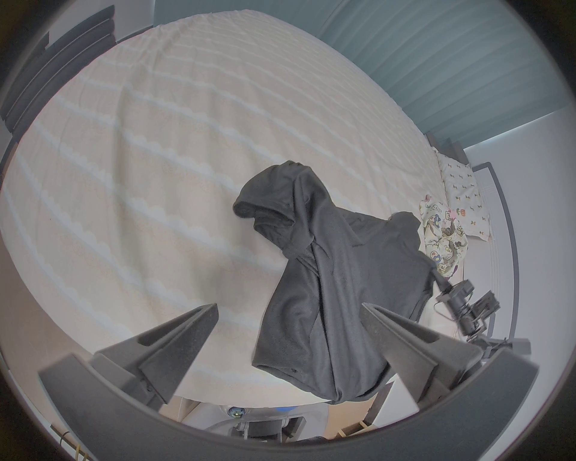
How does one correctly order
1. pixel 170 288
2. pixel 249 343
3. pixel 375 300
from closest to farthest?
pixel 170 288 < pixel 249 343 < pixel 375 300

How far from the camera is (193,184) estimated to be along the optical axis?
17.3 centimetres

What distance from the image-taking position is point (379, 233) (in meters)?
0.295

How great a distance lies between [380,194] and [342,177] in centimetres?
12.9

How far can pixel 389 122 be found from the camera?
515 mm

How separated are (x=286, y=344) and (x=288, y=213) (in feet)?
0.537

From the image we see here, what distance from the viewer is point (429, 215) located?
1.364 feet

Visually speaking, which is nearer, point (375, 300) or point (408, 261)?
point (375, 300)

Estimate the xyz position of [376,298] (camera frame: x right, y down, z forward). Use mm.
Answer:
(175, 134, 265)

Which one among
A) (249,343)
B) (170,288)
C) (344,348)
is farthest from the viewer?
(344,348)

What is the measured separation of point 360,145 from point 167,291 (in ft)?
1.548

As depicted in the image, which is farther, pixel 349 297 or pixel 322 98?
pixel 322 98

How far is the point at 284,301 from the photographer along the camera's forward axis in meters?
0.186

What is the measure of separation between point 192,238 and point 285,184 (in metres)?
0.135

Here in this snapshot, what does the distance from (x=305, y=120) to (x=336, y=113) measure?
130 mm

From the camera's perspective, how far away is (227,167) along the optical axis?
194mm

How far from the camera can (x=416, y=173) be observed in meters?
0.507

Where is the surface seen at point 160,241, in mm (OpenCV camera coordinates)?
(-145, 13, 147)

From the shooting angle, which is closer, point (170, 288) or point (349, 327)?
point (170, 288)

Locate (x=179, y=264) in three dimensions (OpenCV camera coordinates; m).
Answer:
(-0.121, 0.039, 0.152)

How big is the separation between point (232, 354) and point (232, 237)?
146 mm

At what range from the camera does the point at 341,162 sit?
0.965 ft

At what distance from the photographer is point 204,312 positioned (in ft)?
0.249
